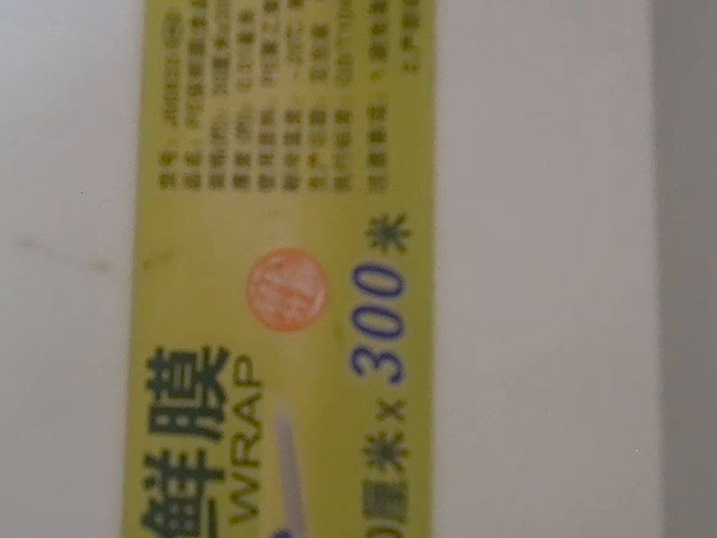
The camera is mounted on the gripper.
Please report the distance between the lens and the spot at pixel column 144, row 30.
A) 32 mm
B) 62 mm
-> B
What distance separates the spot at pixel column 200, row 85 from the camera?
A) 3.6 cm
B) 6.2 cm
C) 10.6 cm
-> B
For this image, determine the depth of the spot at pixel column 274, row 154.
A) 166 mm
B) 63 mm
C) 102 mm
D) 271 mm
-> B
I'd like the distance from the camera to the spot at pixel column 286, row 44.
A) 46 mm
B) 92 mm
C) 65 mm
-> C
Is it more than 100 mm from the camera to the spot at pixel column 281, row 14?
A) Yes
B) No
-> B
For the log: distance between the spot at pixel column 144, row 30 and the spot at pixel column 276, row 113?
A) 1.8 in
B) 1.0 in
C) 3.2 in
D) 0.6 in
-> D
